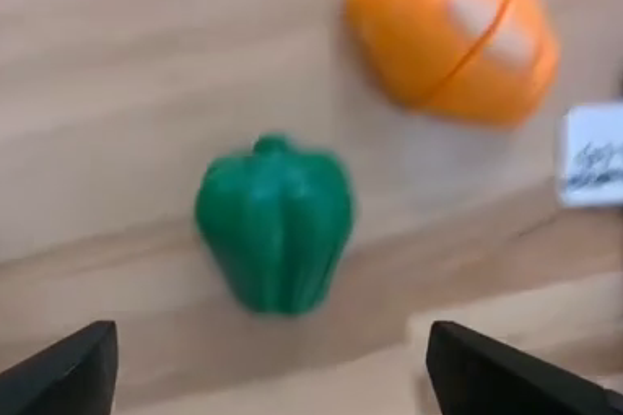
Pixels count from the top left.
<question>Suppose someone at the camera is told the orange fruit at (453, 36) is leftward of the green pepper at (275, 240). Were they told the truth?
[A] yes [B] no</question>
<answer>[B] no</answer>
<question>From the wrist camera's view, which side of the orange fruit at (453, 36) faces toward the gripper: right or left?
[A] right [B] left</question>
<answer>[B] left</answer>
